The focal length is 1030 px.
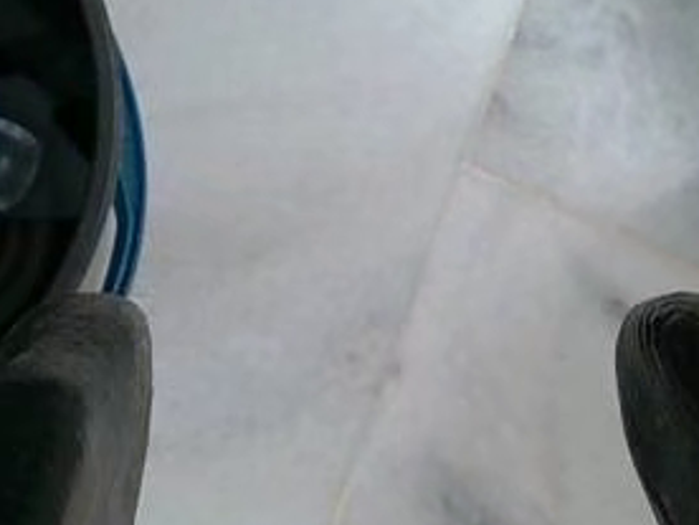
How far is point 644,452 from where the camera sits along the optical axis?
9.9 cm

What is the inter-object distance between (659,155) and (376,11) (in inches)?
8.34

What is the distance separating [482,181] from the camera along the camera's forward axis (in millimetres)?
687

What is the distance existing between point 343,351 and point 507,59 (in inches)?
8.77

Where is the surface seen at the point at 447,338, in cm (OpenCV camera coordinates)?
(6.1, 5.0, 67.4)

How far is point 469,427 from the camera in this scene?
671mm

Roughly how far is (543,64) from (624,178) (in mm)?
93

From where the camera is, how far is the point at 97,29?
0.364 m

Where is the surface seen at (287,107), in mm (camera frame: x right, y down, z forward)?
(-42, -101, 671)

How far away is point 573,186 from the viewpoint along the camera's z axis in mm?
696

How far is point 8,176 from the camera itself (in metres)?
0.616

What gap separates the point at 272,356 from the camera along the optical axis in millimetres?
656

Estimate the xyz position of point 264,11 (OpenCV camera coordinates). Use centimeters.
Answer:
(-5.7, -16.5, 67.3)

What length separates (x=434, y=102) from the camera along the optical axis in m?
0.686

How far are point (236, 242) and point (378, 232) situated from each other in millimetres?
93

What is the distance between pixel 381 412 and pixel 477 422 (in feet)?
0.206

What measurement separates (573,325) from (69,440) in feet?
2.114

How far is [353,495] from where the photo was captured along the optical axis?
654 millimetres
